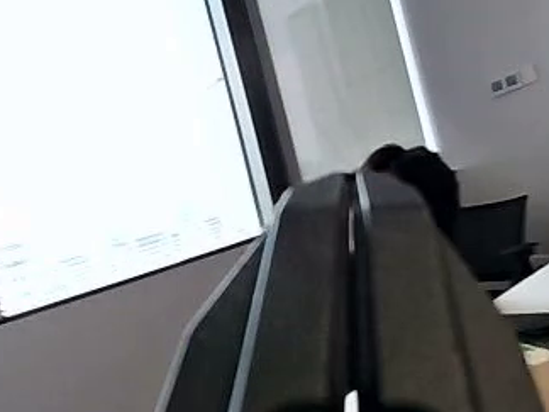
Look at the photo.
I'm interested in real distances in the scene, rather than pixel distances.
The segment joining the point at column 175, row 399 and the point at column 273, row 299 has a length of 1.5 centimeters.
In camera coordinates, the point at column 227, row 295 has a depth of 6.8 centimeters.
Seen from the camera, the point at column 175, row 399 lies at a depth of 6.2 centimeters.
